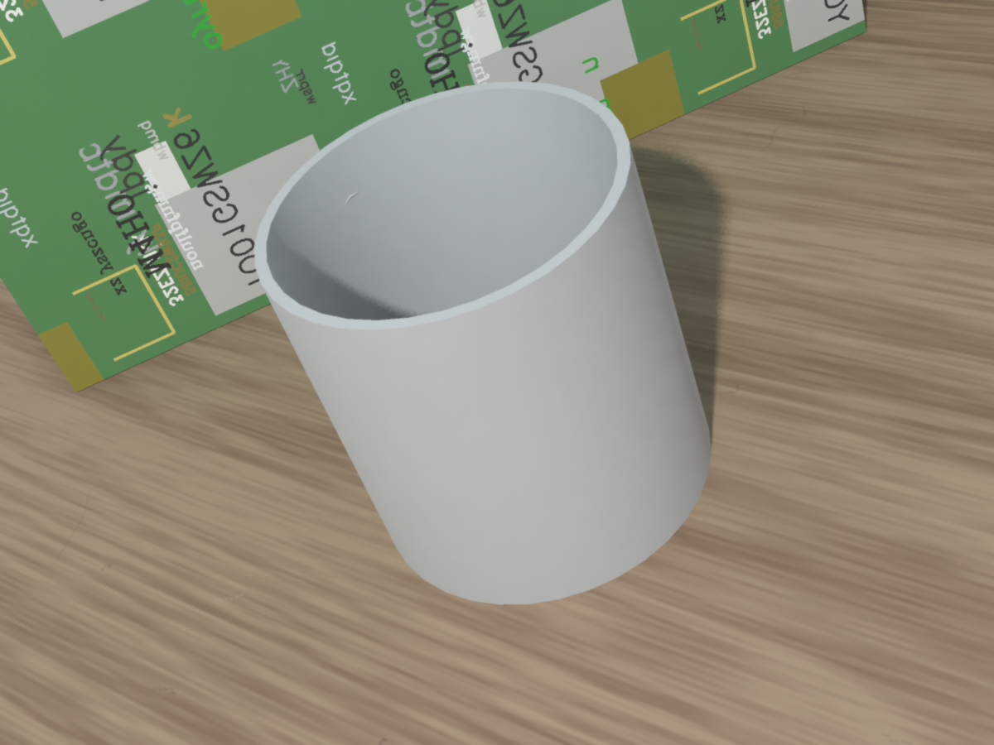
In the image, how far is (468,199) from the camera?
1.302ft

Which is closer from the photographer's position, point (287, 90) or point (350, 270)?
point (350, 270)

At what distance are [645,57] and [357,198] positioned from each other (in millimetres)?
150

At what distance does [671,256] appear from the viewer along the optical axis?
45.7cm

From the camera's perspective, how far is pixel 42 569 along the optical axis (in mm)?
435

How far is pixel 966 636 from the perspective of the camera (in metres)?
0.330

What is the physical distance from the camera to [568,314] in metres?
0.320

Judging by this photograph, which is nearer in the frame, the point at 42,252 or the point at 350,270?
the point at 350,270

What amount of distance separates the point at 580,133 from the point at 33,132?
6.83 inches

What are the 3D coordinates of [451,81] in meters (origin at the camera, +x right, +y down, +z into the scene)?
(-0.014, -0.093, 0.473)

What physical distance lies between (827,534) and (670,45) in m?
0.198

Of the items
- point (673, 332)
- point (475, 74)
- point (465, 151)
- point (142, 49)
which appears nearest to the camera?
point (673, 332)

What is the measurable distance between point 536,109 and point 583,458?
0.090 metres

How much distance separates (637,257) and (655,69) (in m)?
0.178

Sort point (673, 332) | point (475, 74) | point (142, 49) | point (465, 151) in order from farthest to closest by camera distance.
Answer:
point (475, 74), point (142, 49), point (465, 151), point (673, 332)

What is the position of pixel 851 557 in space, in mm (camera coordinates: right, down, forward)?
(85, 44, 355)

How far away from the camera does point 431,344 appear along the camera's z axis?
315mm

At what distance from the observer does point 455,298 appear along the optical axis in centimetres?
41.6

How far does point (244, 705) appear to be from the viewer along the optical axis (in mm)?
376

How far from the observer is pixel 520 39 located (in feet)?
1.550

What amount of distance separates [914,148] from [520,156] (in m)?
0.146

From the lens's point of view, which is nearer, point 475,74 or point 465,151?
point 465,151

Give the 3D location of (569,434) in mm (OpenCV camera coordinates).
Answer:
(16, 14, 338)
